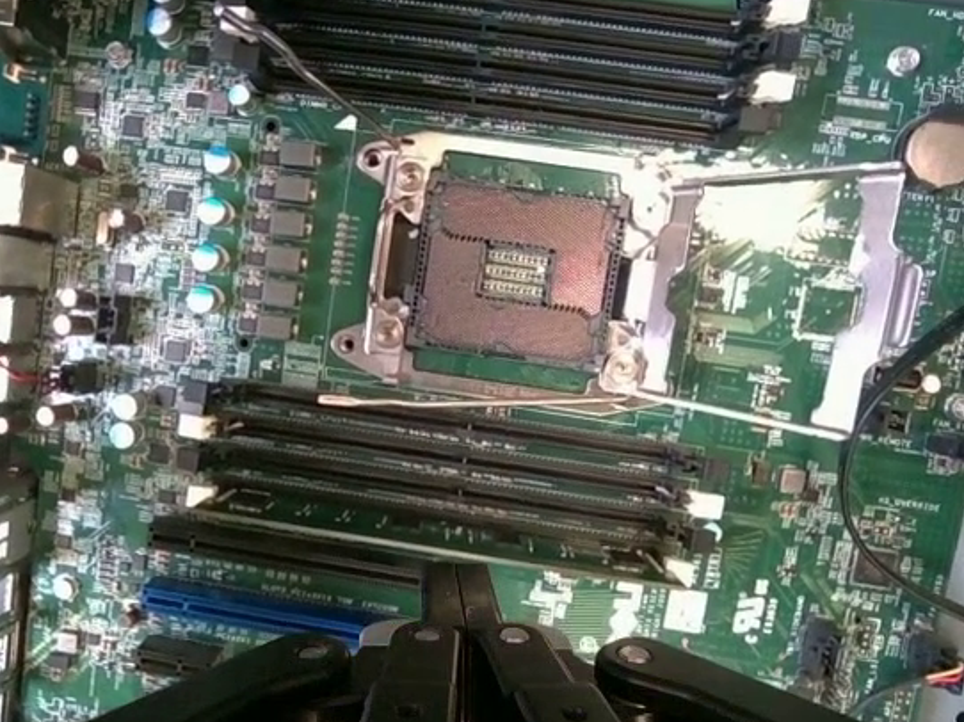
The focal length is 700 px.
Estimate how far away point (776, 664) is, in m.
0.21
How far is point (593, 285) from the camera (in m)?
0.21
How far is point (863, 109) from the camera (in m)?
0.20
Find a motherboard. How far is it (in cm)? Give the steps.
Position in the image: (557, 333)
Edges: (43, 347), (902, 347)
Size in pixels = 902 − 43 = 859 px
Physical size ≈ 23.3 cm
Depth = focal length × physical size / size in pixels = 700 × 23.3 / 859 = 19.0 cm
